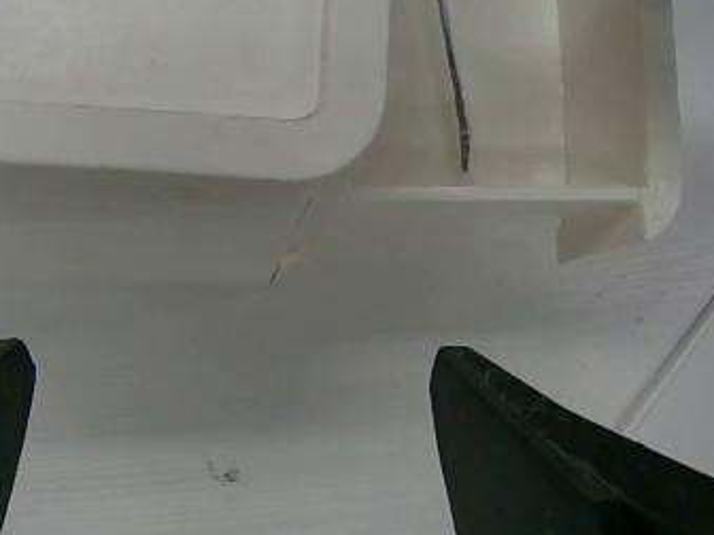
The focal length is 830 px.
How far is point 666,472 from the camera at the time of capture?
9.2cm

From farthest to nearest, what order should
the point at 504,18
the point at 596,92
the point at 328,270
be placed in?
the point at 328,270, the point at 504,18, the point at 596,92

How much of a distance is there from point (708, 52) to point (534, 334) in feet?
0.635

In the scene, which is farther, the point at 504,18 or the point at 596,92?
the point at 504,18

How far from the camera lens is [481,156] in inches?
15.08

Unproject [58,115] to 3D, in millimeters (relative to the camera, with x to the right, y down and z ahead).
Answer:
(-64, -33, 172)

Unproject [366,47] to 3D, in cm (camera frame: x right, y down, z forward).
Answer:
(0.2, -5.3, 20.0)

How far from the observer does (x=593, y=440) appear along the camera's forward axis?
10.0cm

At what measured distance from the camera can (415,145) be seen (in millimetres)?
379

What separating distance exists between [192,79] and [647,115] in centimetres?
19.5

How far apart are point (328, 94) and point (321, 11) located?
0.93 inches

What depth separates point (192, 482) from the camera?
41.8 cm

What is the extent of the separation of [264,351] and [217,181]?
0.827 feet

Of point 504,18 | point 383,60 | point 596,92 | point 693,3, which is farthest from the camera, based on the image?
point 693,3

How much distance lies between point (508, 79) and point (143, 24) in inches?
8.91

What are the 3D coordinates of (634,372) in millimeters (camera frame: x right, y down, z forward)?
(147, 56, 463)

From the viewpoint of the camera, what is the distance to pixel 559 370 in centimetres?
45.7

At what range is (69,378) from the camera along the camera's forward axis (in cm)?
41.5

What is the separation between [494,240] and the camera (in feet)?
1.511

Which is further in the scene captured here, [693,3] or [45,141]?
[693,3]

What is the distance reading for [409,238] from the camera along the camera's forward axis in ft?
1.488

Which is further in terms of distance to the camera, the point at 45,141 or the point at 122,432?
the point at 122,432

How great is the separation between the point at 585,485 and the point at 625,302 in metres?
0.400
